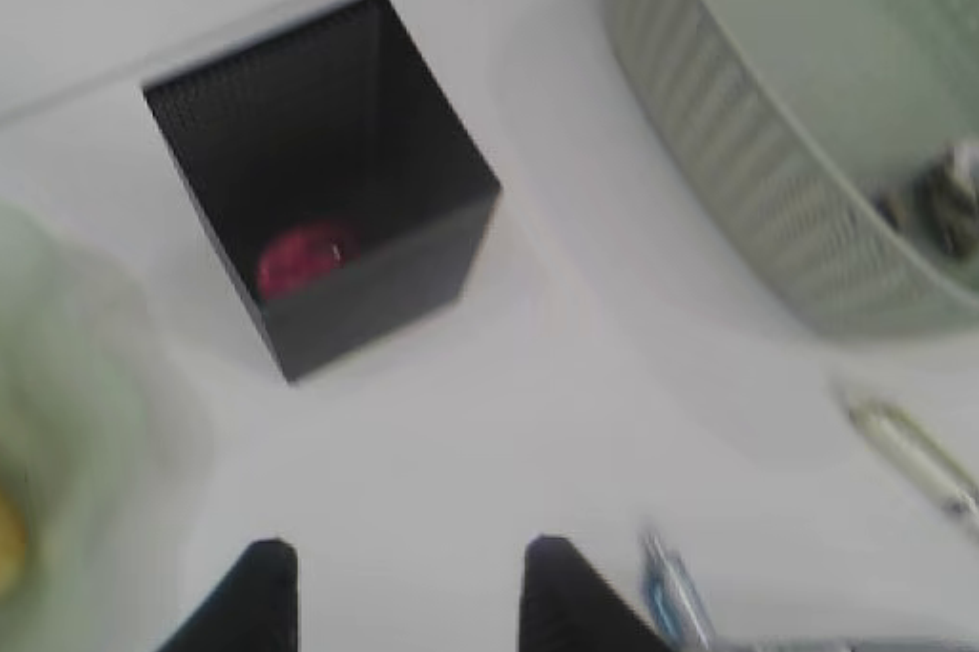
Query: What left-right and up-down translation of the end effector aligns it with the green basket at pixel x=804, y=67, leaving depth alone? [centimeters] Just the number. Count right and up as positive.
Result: 15.8, 4.6
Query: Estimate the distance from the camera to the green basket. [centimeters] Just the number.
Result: 37.4
